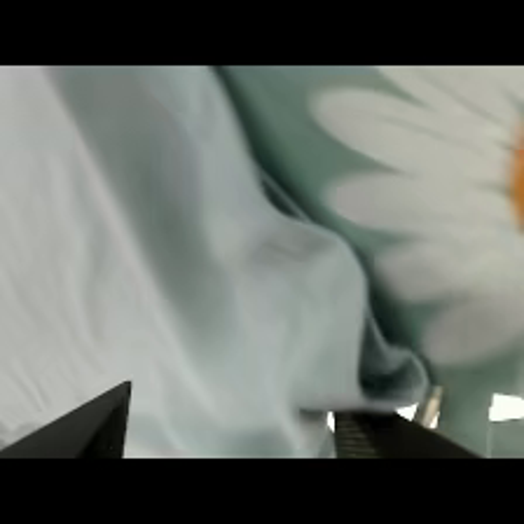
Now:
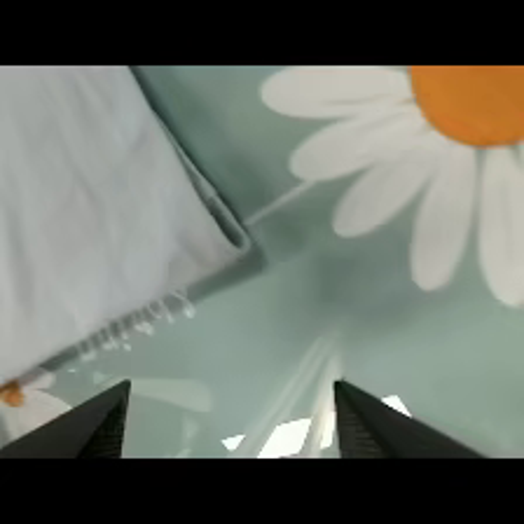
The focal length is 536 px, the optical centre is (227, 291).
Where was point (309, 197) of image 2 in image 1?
moved
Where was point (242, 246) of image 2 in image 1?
moved
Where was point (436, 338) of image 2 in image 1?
out of view
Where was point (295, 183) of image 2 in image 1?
moved
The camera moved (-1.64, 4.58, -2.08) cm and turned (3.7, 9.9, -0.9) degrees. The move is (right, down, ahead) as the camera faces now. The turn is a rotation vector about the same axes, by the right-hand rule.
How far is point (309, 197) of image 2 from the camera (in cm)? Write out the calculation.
Same point in image 1: it moved, so can't triangulate
Depth ≈ 18.2 cm
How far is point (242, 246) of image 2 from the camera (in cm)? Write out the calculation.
Same point in image 1: it moved, so can't triangulate
Depth ≈ 20.6 cm
